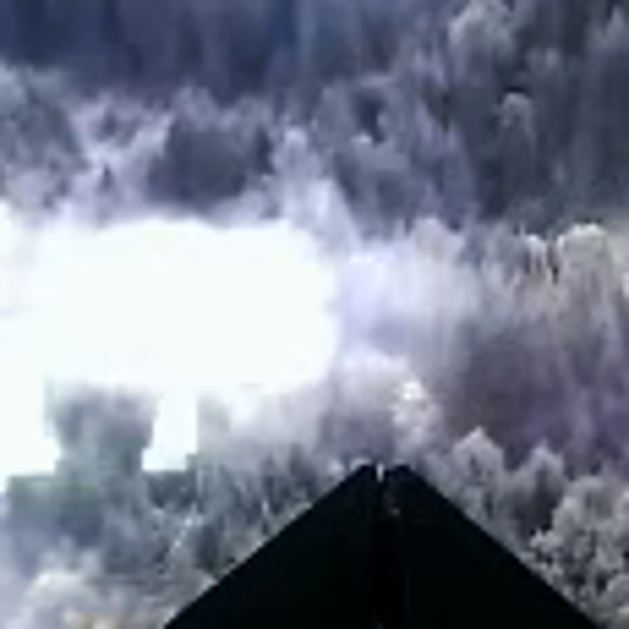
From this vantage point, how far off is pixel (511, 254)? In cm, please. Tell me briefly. 43.4cm.
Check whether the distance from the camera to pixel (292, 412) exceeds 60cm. no
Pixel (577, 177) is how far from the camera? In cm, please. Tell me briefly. It's 43.4cm away.
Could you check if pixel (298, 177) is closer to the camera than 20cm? no
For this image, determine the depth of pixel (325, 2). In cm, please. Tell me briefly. 41.6cm from the camera.
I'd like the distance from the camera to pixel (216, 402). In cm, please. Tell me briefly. Estimated at 42.7cm.
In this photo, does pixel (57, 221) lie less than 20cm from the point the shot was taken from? no
